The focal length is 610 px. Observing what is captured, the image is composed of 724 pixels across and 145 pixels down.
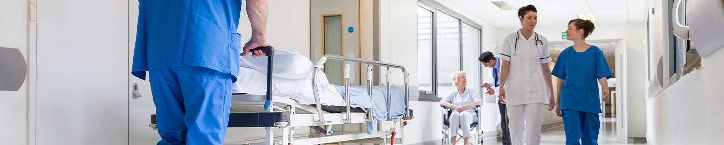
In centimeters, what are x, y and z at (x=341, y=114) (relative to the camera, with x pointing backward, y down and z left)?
(-345, 24, 11)

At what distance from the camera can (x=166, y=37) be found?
222cm

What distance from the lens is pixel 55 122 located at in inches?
117

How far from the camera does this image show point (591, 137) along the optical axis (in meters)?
4.70

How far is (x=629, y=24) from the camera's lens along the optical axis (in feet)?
33.8

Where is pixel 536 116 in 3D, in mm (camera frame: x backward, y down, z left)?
(-4574, 329, -1303)

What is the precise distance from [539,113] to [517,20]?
5711mm

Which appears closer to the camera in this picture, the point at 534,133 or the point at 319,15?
the point at 534,133

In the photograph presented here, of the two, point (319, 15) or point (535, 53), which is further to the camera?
point (319, 15)

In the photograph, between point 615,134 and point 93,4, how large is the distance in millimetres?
10399

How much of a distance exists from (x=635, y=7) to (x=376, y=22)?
462 centimetres

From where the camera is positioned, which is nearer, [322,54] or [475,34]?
[322,54]

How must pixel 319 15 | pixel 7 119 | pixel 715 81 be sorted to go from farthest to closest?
pixel 319 15 > pixel 7 119 > pixel 715 81

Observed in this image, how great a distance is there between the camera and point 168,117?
7.59 feet

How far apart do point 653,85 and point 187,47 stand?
364 cm

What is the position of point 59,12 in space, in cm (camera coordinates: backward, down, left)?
(-299, -29, 148)

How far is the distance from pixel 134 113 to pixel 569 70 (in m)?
3.22

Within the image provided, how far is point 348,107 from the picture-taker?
3.37 m

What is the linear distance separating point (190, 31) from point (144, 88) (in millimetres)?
1435

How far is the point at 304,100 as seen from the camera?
318cm

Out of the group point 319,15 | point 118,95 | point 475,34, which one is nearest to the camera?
point 118,95

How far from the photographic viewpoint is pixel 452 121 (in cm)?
716

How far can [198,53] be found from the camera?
217 centimetres
